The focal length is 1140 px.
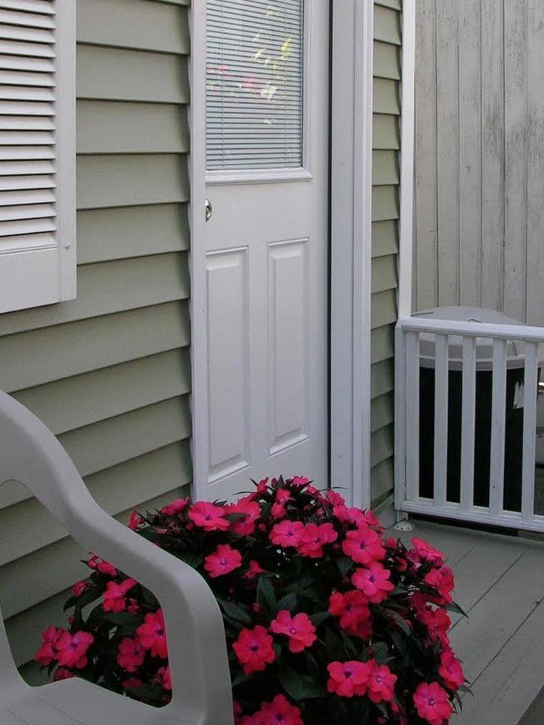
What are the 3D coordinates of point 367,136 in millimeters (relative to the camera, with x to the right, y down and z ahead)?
(270, -642, 3188)

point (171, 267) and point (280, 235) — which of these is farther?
point (280, 235)

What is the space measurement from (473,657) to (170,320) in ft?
3.29

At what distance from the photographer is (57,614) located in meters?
2.22

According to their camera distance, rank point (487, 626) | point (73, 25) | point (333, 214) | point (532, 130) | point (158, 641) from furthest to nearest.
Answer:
point (532, 130) → point (333, 214) → point (487, 626) → point (73, 25) → point (158, 641)

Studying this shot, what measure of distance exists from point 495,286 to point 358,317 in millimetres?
1799

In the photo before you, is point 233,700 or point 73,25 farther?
point 73,25

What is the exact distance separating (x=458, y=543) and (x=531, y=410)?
0.43 meters

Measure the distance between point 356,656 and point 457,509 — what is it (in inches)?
66.1

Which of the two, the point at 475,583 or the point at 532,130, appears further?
the point at 532,130

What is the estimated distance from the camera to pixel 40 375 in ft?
7.05

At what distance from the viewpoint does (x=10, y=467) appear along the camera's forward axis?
1.72m

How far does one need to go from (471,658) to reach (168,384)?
90 centimetres

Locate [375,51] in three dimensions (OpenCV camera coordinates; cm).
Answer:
(30, -91, 325)

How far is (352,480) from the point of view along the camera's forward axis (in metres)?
3.32

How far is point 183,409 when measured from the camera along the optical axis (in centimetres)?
255

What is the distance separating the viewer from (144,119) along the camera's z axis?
234 centimetres

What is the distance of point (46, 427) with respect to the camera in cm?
181

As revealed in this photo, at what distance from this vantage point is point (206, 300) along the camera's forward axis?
269 centimetres

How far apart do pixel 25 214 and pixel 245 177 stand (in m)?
0.90

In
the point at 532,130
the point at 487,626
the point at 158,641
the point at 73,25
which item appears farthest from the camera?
the point at 532,130

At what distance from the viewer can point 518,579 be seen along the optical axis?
3.00 metres

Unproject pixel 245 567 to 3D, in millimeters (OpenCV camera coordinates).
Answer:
(-40, 316, 1818)
